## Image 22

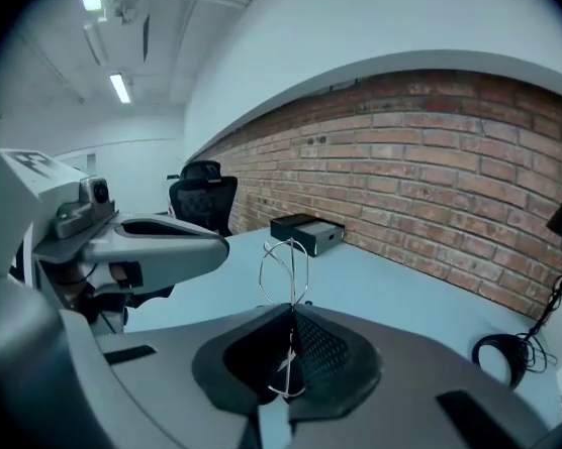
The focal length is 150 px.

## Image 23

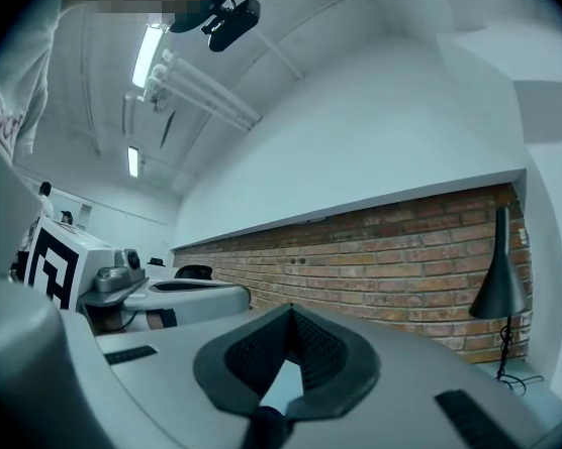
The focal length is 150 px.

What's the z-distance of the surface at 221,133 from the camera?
Close to 226.6 cm.

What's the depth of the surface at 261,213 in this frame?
Approximately 104.6 cm.

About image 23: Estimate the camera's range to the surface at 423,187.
Its depth is about 40.6 cm.

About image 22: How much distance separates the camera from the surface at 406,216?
Roughly 41.7 cm from the viewpoint.

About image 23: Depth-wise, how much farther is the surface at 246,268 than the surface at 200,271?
It's 23.2 cm farther away.

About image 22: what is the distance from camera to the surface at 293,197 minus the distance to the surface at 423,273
Roughly 46.6 cm farther from the camera.

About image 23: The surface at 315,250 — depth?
I'd say 81.2 cm.

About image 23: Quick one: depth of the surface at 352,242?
It's roughly 67.9 cm from the lens.

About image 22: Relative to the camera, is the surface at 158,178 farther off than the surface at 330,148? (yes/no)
yes

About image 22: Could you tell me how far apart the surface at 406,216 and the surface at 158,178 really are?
Best guess: 495.9 cm.

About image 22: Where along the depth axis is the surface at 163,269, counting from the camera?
Looks like 9.3 cm.

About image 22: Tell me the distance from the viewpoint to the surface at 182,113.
Looks like 331.4 cm.

